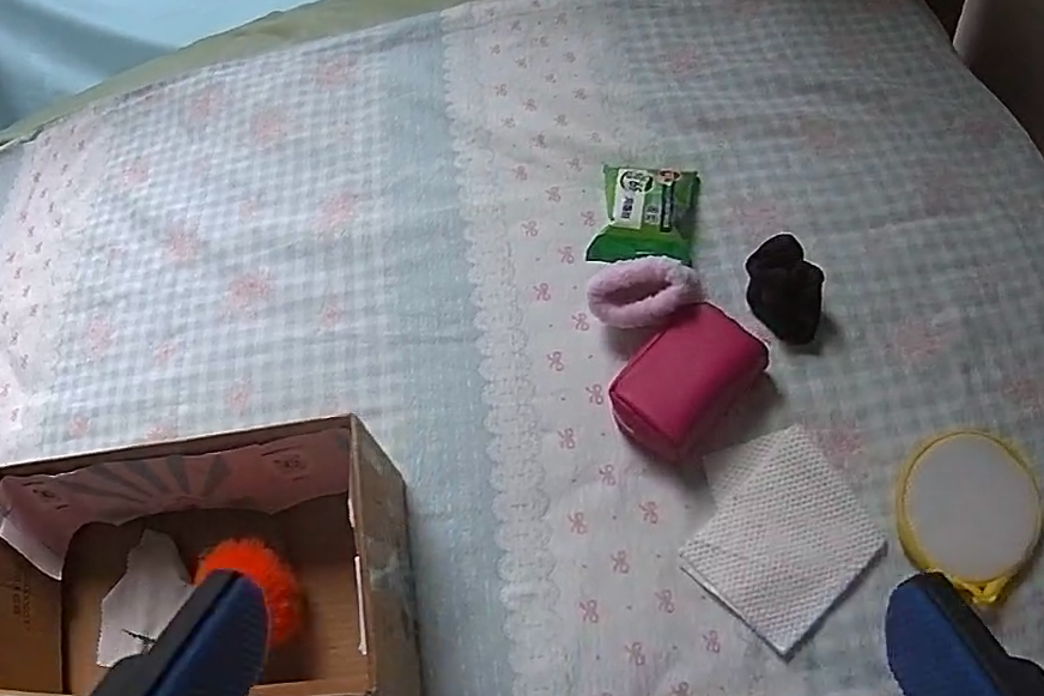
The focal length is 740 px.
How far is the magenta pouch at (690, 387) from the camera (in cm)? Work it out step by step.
True span: about 7.0 cm
Opposite edges: (642, 345), (722, 414)
Span in pixels = sqrt((722 - 642)^2 + (414 - 345)^2) = 106 px
Depth = focal length * true span / span in pixels = 740 * 7.0 / 106 = 48.9 cm
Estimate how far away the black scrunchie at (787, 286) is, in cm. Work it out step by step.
True span: about 7.2 cm
Opposite edges: (753, 251), (818, 330)
Span in pixels = sqrt((818 - 753)^2 + (330 - 251)^2) = 102 px
Depth = focal length * true span / span in pixels = 740 * 7.2 / 102 = 52.2 cm
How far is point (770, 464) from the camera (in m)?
0.471
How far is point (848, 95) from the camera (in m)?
0.620
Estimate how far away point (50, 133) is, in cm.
74.7
